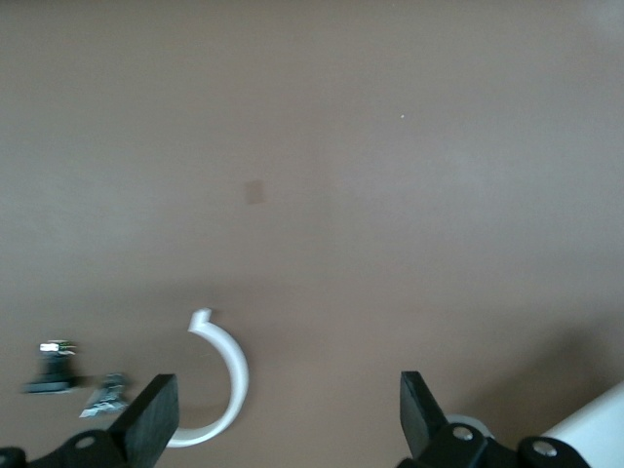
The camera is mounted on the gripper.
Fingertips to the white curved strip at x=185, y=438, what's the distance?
Roughly 40.6 cm.
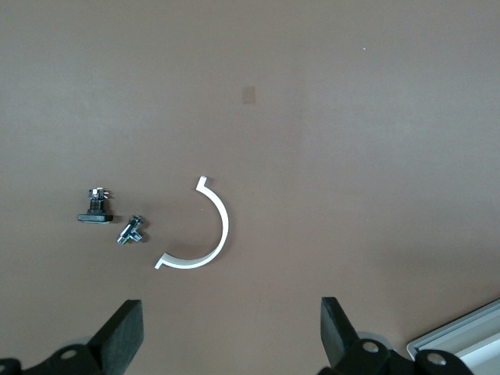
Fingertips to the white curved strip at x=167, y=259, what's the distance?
Roughly 42.6 cm.
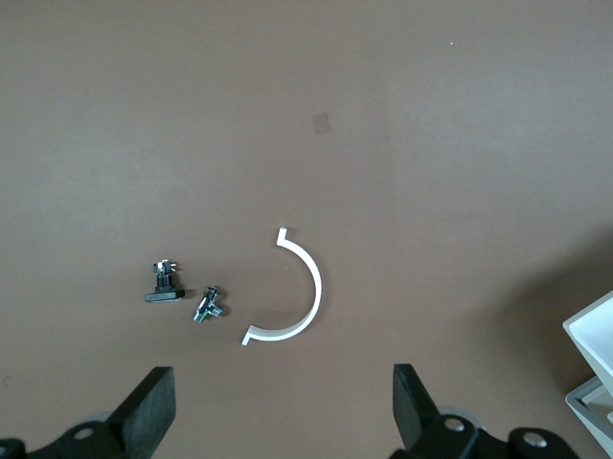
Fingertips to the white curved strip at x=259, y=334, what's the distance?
Roughly 42.5 cm.
